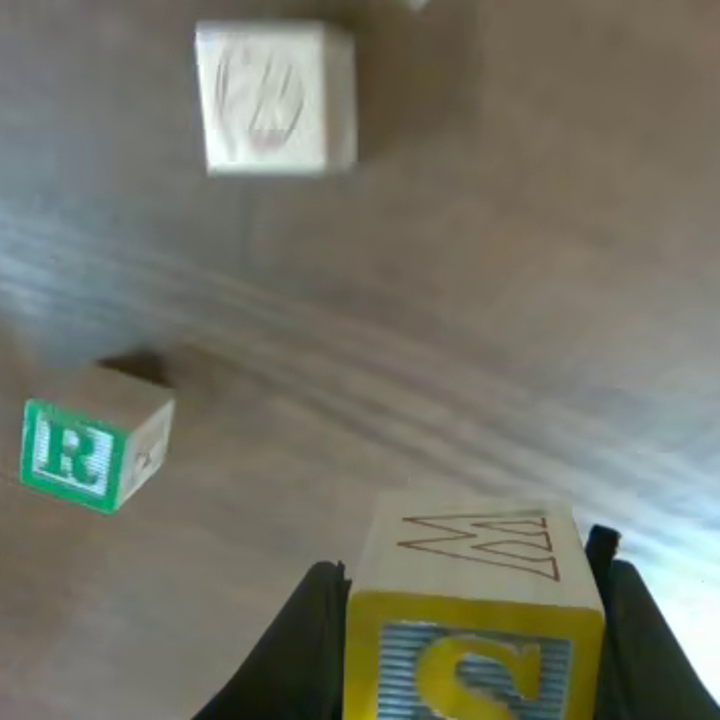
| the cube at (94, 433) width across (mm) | 42 |
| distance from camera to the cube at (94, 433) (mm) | 186 |
